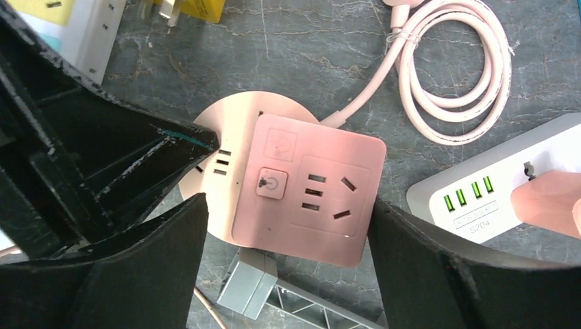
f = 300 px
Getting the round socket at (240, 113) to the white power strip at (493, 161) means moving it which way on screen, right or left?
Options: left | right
right
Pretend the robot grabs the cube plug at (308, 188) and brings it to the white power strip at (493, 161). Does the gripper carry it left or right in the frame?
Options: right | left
right
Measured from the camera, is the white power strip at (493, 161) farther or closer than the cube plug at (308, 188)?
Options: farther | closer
farther
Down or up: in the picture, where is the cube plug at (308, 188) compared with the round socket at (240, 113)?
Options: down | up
down
